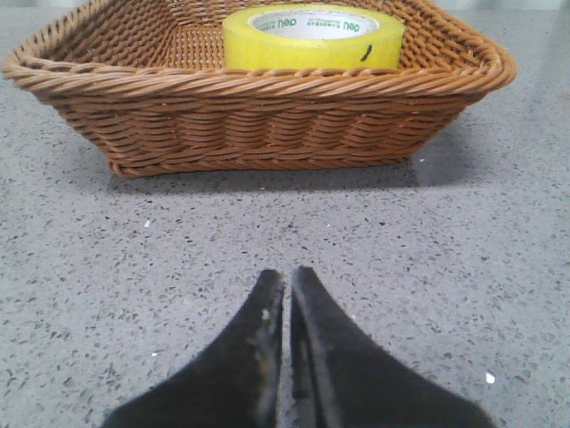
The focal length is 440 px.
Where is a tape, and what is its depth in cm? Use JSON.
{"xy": [301, 40], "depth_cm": 23.4}
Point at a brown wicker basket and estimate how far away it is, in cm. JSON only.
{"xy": [131, 70], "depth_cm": 18.7}
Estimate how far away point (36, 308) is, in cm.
16.9
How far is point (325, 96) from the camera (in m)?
0.191
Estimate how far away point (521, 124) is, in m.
0.308
